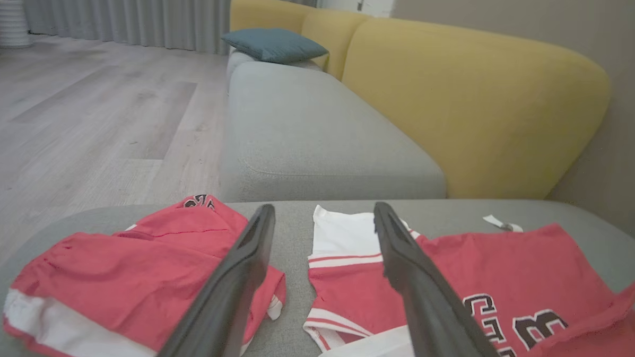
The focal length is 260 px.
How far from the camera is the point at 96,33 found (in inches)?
109.80

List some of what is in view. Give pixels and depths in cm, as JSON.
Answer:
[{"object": "grey sofa seat", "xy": [312, 124], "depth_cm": 71.3}, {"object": "jersey", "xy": [460, 273], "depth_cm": 31.1}, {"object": "blue pillow", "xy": [271, 44], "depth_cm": 147.7}, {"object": "yellow backrest", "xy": [460, 92], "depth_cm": 71.6}]

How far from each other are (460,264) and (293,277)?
0.706 feet

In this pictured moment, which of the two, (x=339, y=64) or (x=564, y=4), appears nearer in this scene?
(x=564, y=4)

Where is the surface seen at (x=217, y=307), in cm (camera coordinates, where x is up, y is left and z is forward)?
(-3.3, 2.5, 6.4)

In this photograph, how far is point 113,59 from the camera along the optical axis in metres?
2.28

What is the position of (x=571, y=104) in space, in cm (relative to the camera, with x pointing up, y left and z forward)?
(16.9, -57.2, 55.4)

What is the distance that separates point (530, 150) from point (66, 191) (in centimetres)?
138.1

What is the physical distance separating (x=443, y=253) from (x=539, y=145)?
19.05 inches

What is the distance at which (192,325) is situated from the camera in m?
0.06

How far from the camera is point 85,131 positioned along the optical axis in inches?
46.48

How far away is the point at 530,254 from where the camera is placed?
1.188ft

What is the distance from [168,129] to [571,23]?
164.3 centimetres

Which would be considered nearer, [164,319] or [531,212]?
[164,319]

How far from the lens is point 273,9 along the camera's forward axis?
241.2 centimetres

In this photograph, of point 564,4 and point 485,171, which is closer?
point 485,171

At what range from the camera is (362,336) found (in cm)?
22.4

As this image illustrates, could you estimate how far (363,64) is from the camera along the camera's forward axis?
128.1cm
